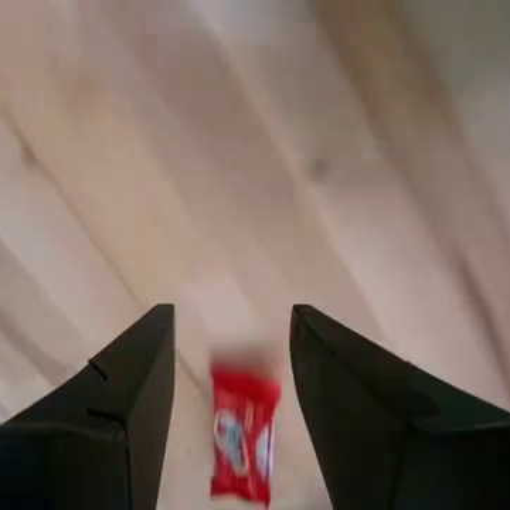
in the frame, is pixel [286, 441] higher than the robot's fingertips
no

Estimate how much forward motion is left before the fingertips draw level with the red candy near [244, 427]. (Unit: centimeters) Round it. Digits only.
9

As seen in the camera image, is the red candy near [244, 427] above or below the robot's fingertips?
below

